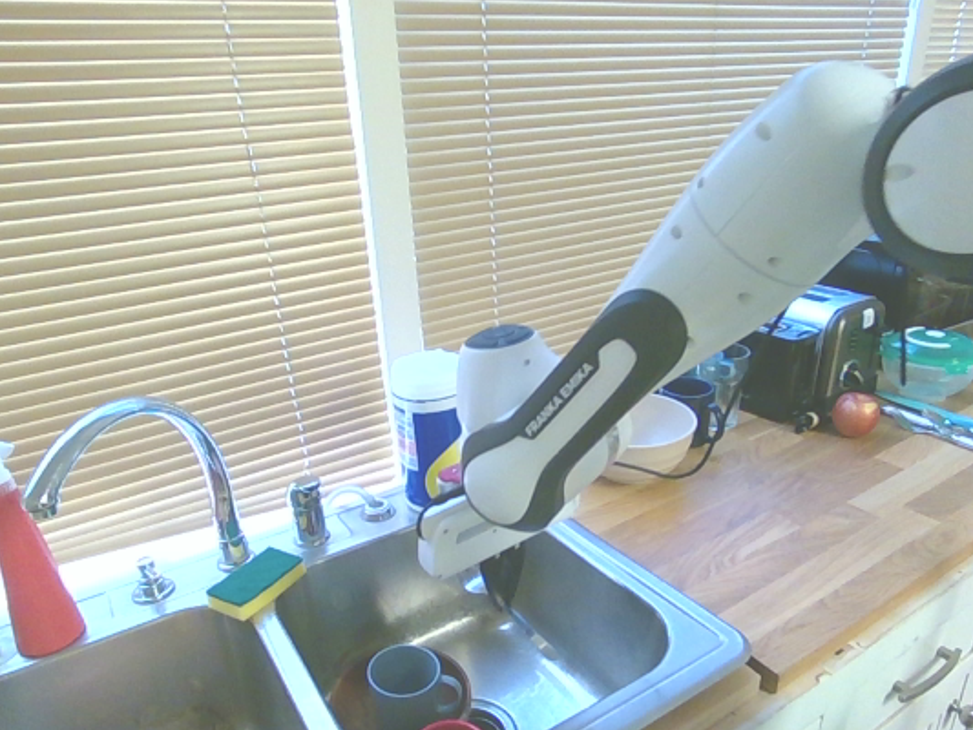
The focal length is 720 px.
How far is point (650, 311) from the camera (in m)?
0.47
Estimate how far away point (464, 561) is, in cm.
76.1
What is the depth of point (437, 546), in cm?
73.0
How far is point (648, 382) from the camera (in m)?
0.49
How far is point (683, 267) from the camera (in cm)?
47.2
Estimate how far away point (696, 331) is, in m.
0.48
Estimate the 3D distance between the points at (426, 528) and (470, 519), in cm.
4.7
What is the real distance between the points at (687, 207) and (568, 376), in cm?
14.0
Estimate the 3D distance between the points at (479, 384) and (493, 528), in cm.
18.0
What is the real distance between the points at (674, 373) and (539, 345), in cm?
19.4
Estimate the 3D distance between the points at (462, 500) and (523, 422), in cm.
21.6
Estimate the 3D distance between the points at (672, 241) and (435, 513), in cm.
37.5
